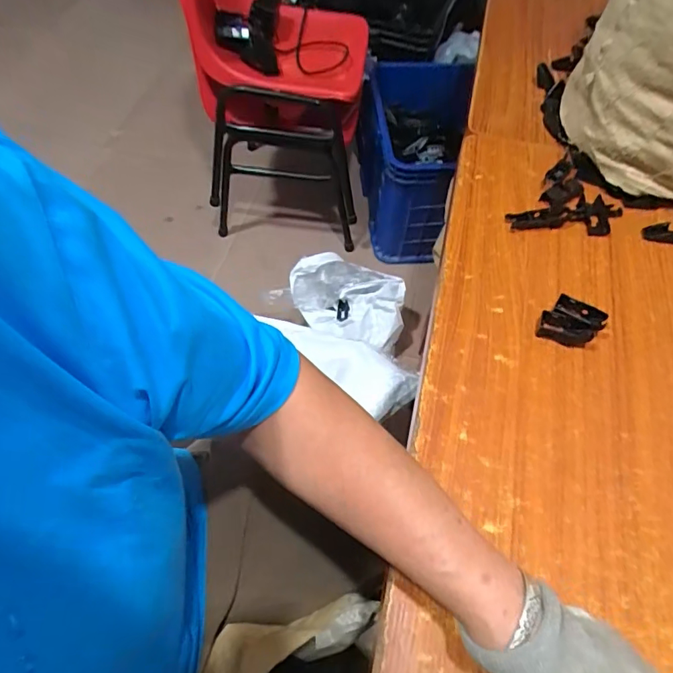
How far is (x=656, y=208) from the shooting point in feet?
1.936

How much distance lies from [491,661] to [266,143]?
3.495ft

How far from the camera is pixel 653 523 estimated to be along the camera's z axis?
388 mm

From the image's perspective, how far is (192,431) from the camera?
27.8 cm

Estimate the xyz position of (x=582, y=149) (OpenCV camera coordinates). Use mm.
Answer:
(305, -230, 611)

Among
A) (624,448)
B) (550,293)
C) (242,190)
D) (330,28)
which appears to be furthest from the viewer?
(242,190)

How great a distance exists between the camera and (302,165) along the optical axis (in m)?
1.133

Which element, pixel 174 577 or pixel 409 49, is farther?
pixel 409 49

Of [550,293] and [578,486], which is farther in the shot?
[550,293]

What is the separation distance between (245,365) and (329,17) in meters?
1.145

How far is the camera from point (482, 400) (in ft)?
1.446

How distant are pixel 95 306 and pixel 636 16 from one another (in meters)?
0.601

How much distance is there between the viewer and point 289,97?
3.381ft

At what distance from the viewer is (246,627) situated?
42.5cm

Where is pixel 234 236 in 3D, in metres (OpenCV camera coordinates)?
(-0.280, -0.272, 1.376)

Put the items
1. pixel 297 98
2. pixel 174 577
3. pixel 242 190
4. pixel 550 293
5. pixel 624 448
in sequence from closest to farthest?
pixel 174 577, pixel 624 448, pixel 550 293, pixel 297 98, pixel 242 190

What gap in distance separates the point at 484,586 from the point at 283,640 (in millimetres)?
222

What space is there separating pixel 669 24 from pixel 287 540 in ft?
1.998

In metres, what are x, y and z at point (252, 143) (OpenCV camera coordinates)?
(-0.184, -0.424, 1.110)

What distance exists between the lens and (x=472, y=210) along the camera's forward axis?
578 mm

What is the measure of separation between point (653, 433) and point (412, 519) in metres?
0.273

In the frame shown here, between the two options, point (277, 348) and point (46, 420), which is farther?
point (277, 348)

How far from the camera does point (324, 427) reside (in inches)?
12.35
